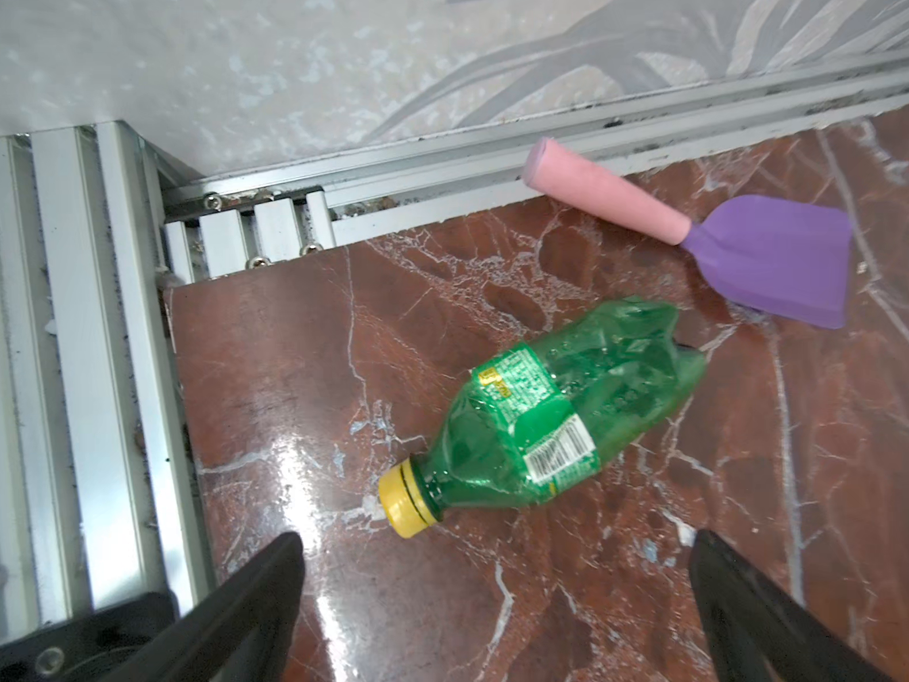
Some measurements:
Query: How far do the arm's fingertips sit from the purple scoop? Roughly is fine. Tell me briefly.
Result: I estimate 239 mm.
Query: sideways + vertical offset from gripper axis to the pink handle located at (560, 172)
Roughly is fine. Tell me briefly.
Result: Shift 38 mm right and 68 mm up.
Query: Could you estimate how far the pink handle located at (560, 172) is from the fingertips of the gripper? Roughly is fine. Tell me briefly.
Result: I estimate 177 mm.
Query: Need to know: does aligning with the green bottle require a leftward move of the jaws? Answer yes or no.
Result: no
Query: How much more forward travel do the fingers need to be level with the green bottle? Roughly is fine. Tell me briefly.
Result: It's 82 mm.
